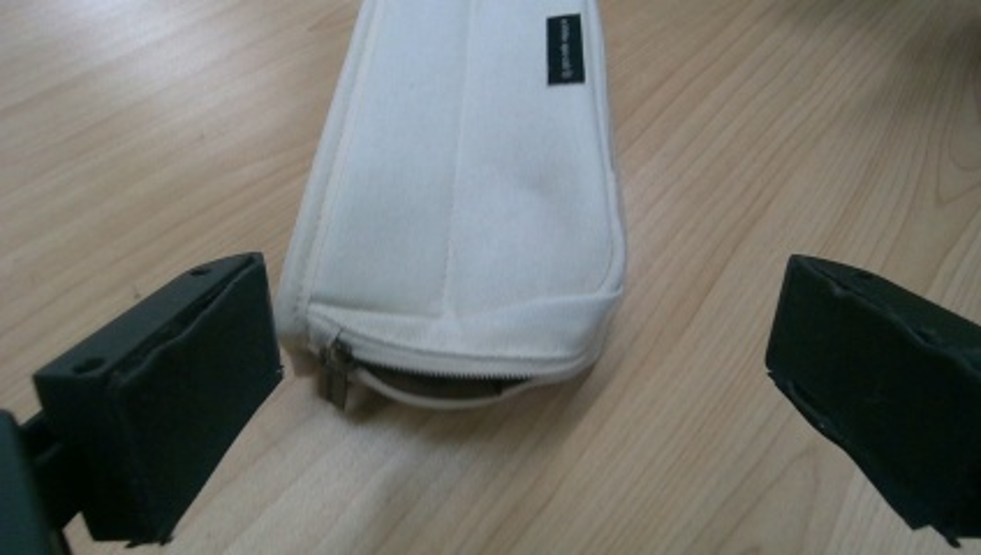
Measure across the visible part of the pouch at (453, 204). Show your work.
Physical size ≈ 11.7 cm
Endpoints: (301, 204), (618, 204)
Apparent size = 618 − 301 = 317 px
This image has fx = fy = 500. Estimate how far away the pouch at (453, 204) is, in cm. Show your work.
Distance from the camera = focal length × physical size ÷ apparent size = 500 × 11.7 ÷ 317 = 18.5 cm
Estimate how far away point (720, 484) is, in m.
0.158
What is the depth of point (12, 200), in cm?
19.8
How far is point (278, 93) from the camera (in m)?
0.235
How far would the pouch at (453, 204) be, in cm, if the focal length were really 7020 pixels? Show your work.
Distance from the camera = focal length × physical size ÷ apparent size = 7020 × 11.7 ÷ 317 = 259.1 cm
